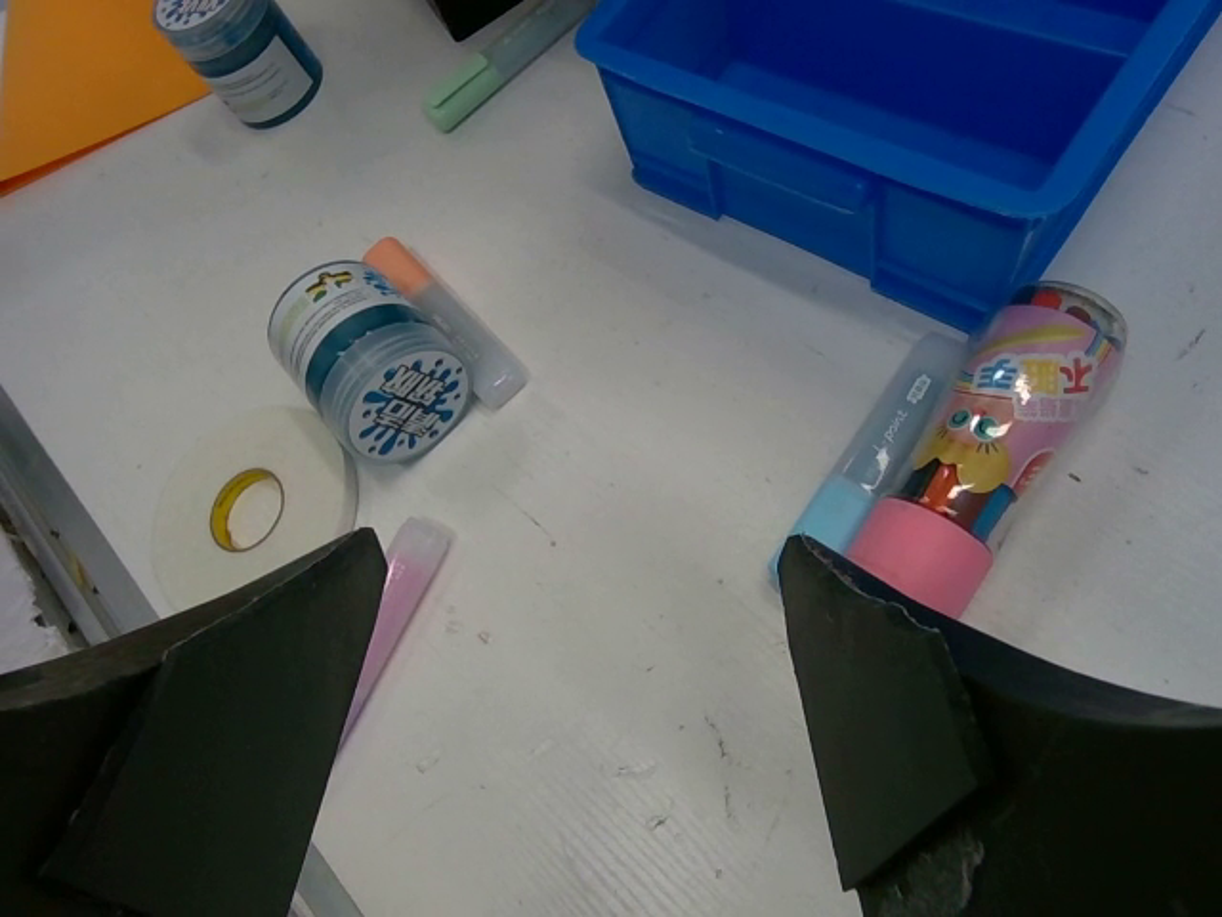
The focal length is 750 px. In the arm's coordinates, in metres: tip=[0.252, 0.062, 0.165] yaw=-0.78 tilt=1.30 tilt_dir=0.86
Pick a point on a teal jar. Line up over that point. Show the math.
Teal jar: pixel (392, 373)
Where the gripper would land: (693, 666)
Offset right in the picture ~ -0.110 m
Offset up in the picture ~ 0.112 m
Picture right, in the arm's axes = (cos(yaw), sin(yaw)) = (cos(-0.78), sin(-0.78)) = (0.711, -0.703)
Picture up, in the arm's axes = (-sin(yaw), cos(yaw)) = (0.703, 0.711)
Move = offset right * picture right + offset up * picture up = -0.110 * (0.711, -0.703) + 0.112 * (0.703, 0.711) = (0.001, 0.157) m
Target = tip + move = (0.252, 0.062) + (0.001, 0.157) = (0.253, 0.219) m
Length of the move = sqrt(0.001**2 + 0.157**2) = 0.157 m
Lined up before moving (within 0.02 m)? 0.157 >= 0.02, so no
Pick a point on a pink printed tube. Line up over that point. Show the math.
Pink printed tube: pixel (986, 447)
Where the gripper would land: (693, 666)
Offset right in the picture ~ 0.105 m
Offset up in the picture ~ 0.059 m
Picture right, in the arm's axes = (cos(yaw), sin(yaw)) = (cos(-0.78), sin(-0.78)) = (0.711, -0.703)
Picture up, in the arm's axes = (-sin(yaw), cos(yaw)) = (0.703, 0.711)
Move = offset right * picture right + offset up * picture up = 0.105 * (0.711, -0.703) + 0.059 * (0.703, 0.711) = (0.116, -0.032) m
Target = tip + move = (0.252, 0.062) + (0.116, -0.032) = (0.368, 0.030) m
Length of the move = sqrt(0.116**2 + (-0.032)**2) = 0.120 m
Lined up before moving (within 0.02 m)? 0.120 >= 0.02, so no
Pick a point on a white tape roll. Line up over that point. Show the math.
White tape roll: pixel (249, 501)
Where the gripper would land: (693, 666)
Offset right in the picture ~ -0.216 m
Offset up in the picture ~ 0.086 m
Picture right, in the arm's axes = (cos(yaw), sin(yaw)) = (cos(-0.78), sin(-0.78)) = (0.711, -0.703)
Picture up, in the arm's axes = (-sin(yaw), cos(yaw)) = (0.703, 0.711)
Move = offset right * picture right + offset up * picture up = -0.216 * (0.711, -0.703) + 0.086 * (0.703, 0.711) = (-0.093, 0.213) m
Target = tip + move = (0.252, 0.062) + (-0.093, 0.213) = (0.159, 0.275) m
Length of the move = sqrt((-0.093)**2 + 0.213**2) = 0.232 m
Lined up before moving (within 0.02 m)? 0.232 >= 0.02, so no
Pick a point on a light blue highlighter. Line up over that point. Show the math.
Light blue highlighter: pixel (867, 469)
Where the gripper would land: (693, 666)
Offset right in the picture ~ 0.070 m
Offset up in the picture ~ 0.066 m
Picture right, in the arm's axes = (cos(yaw), sin(yaw)) = (cos(-0.78), sin(-0.78)) = (0.711, -0.703)
Picture up, in the arm's axes = (-sin(yaw), cos(yaw)) = (0.703, 0.711)
Move = offset right * picture right + offset up * picture up = 0.070 * (0.711, -0.703) + 0.066 * (0.703, 0.711) = (0.096, -0.002) m
Target = tip + move = (0.252, 0.062) + (0.096, -0.002) = (0.348, 0.060) m
Length of the move = sqrt(0.096**2 + (-0.002)**2) = 0.096 m
Lined up before moving (within 0.02 m)? 0.096 >= 0.02, so no
